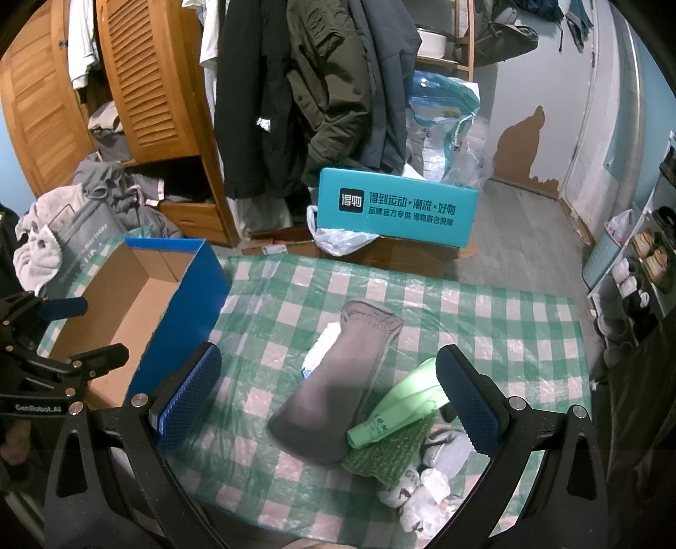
1. the camera and the spot at pixel column 321, row 132 less than 90 centimetres apart?
yes
2. Quick one: depth of the spot at pixel column 418, row 184? A rough figure will do. Say it as you would aloud.
forty-nine centimetres
3. Estimate how far from the lens the spot at pixel column 315, row 305 is. A rough figure will do. Say it as you would aloud.
thirty-nine centimetres
4. Does the spot at pixel column 225, row 90 or the spot at pixel column 527, row 374 sit farther from the camera?
the spot at pixel column 225, row 90
5. Could you work out the distance between the spot at pixel column 321, row 132 and the spot at pixel column 418, row 184? A rough figure will do. Say it as you would aloud.
twenty-three centimetres
